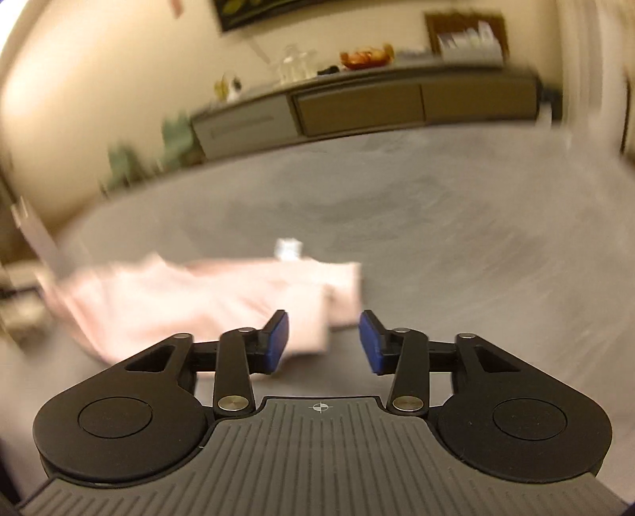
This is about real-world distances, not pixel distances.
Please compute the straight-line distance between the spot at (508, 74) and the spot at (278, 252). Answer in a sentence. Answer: Going straight from the spot at (508, 74) to the spot at (278, 252) covers 50.2 inches.
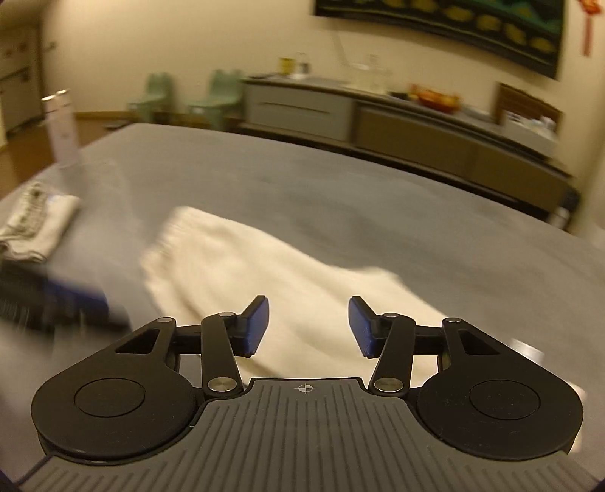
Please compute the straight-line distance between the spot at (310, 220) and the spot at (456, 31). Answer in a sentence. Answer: Going straight from the spot at (310, 220) to the spot at (456, 31) covers 56.2 inches.
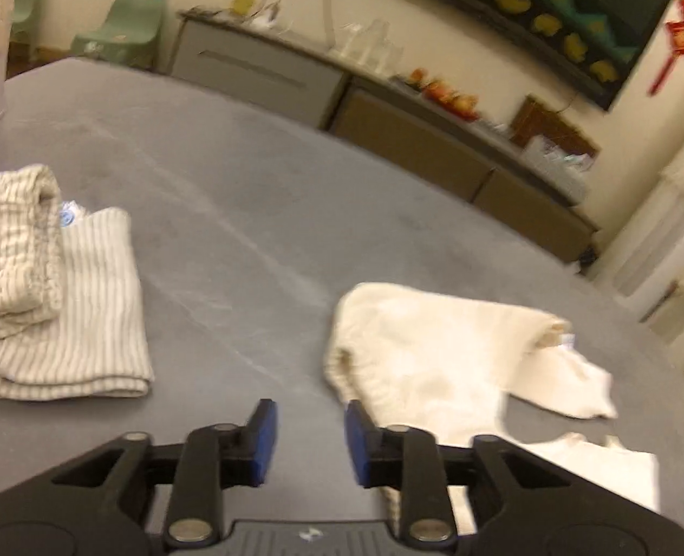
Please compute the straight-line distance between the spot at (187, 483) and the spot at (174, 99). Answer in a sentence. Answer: Going straight from the spot at (187, 483) to the spot at (174, 99) covers 17.5 inches.
